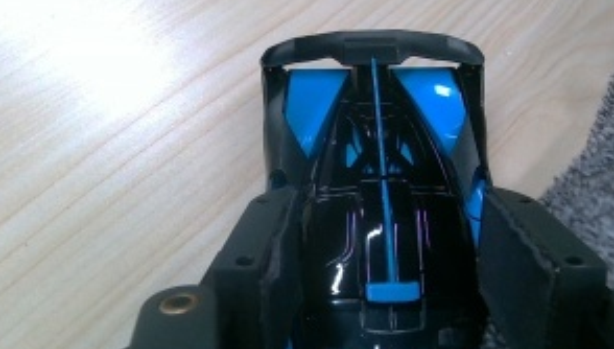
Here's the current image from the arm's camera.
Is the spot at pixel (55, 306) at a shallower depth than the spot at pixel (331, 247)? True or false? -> false
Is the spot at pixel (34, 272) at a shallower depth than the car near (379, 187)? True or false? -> false
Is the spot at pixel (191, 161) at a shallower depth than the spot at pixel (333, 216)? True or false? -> false
